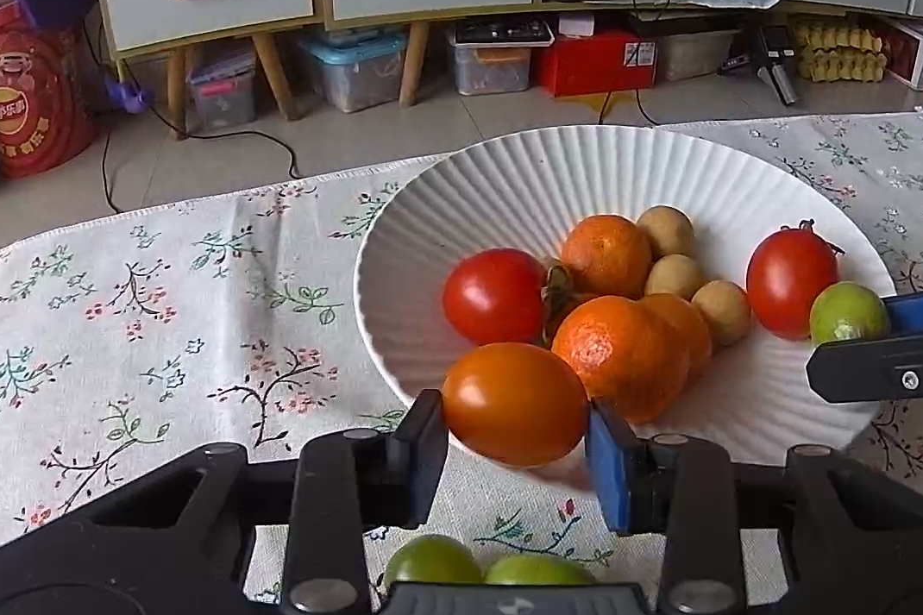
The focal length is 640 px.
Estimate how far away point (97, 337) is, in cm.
25.2
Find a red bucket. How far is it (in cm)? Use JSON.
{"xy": [29, 103], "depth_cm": 91.9}
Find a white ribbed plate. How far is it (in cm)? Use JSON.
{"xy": [576, 167], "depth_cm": 31.1}
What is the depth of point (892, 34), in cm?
145.7
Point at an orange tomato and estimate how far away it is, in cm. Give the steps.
Position in the image: (514, 402)
Endpoints: (514, 342), (514, 468)
Size in pixels = 468 − 342 = 126 px
True size ≈ 3.1 cm
Depth = focal length × true size / size in pixels = 640 × 3.1 / 126 = 15.7 cm
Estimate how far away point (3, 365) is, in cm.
23.3
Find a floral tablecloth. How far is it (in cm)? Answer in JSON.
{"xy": [103, 327], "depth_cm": 25.8}
